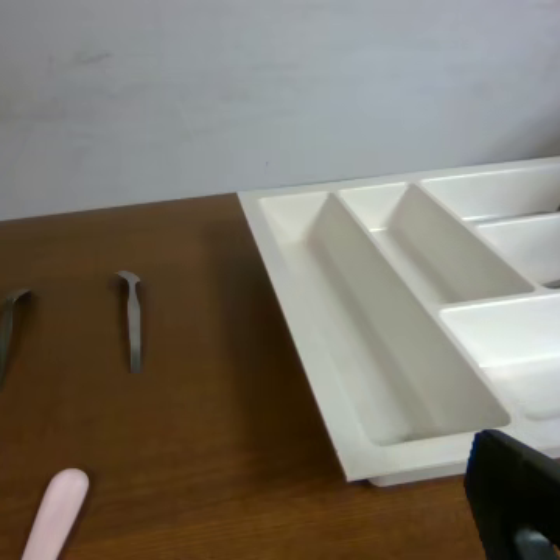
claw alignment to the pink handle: left 9.0 centimeters, down 15.0 centimeters
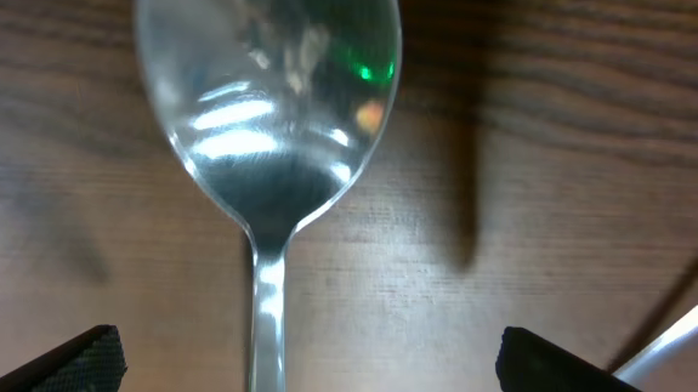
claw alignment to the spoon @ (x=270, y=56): left 0.6 centimeters, up 6.6 centimeters
